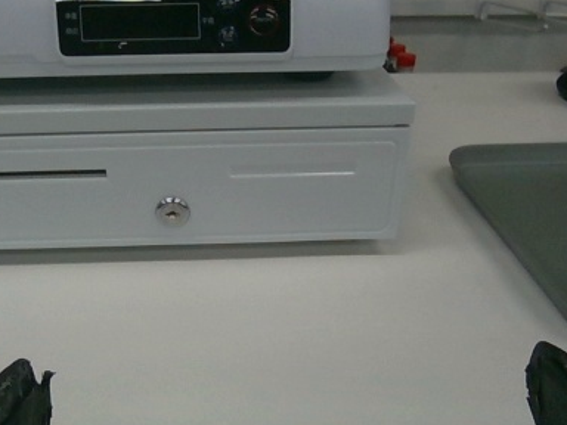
Q1. What's the left-right, up-down, front-back correction to get the jaws on the dark display at x=172, y=18? A rough figure will do.
A1. left by 0.03 m / up by 0.00 m / forward by 0.28 m

